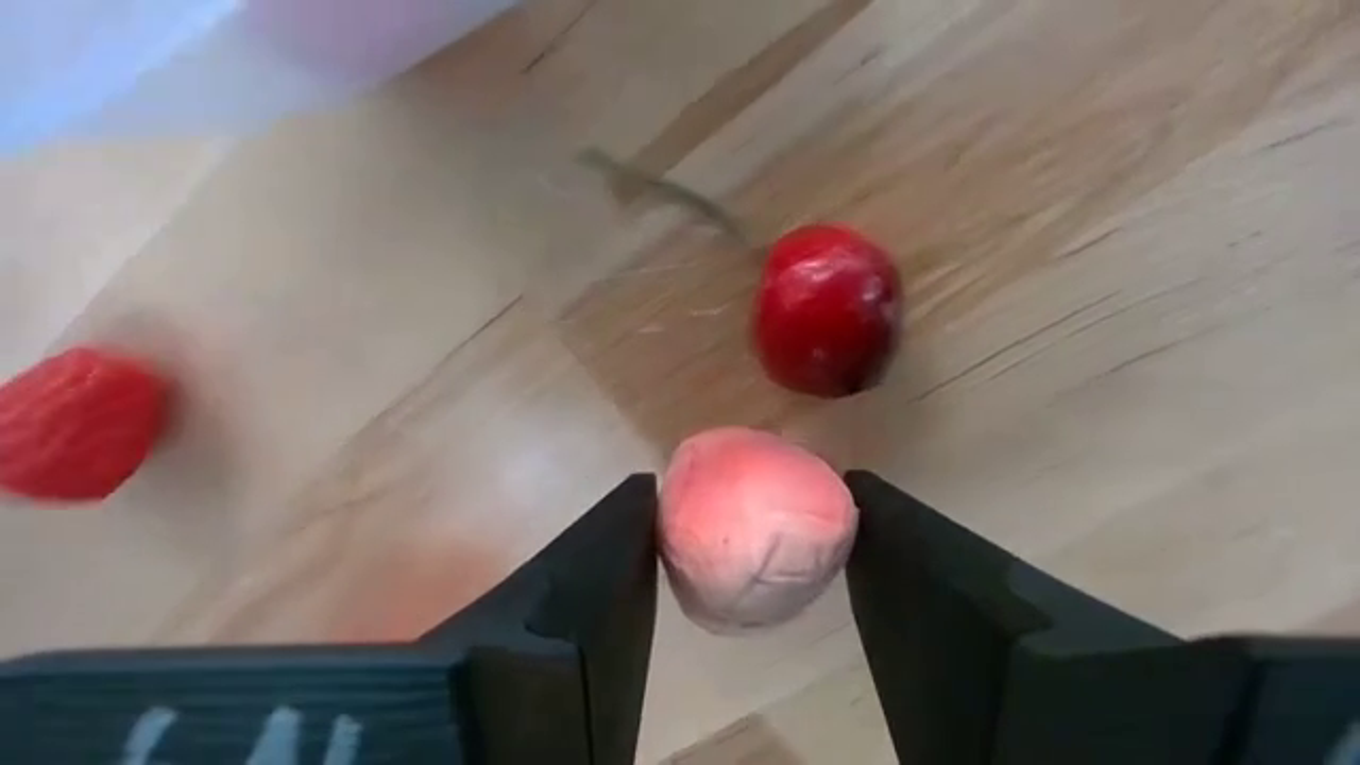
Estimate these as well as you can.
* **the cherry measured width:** 1.9 centimetres
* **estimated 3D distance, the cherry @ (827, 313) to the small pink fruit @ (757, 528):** 2.9 centimetres
